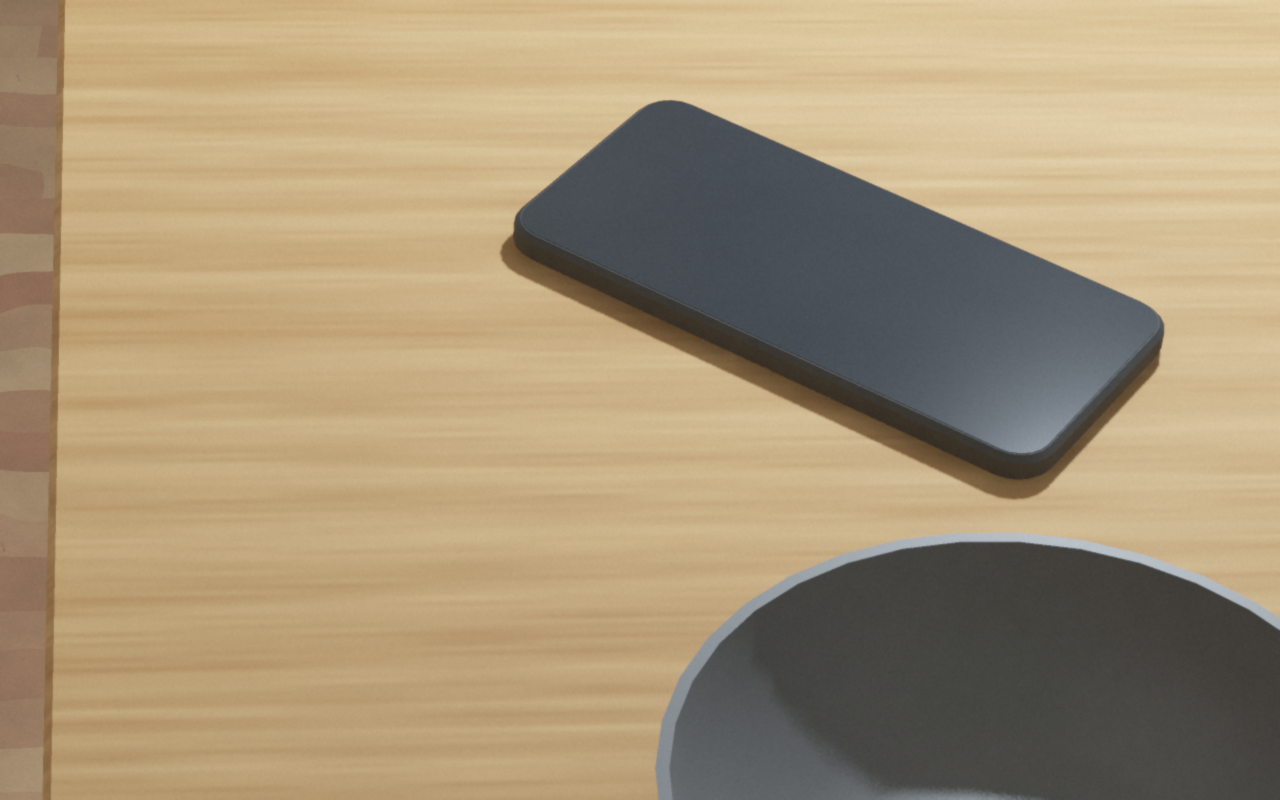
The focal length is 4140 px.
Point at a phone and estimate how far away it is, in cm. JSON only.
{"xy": [843, 287], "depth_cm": 106.2}
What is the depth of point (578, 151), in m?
1.113
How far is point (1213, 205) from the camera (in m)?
1.113
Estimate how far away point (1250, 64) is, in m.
1.165
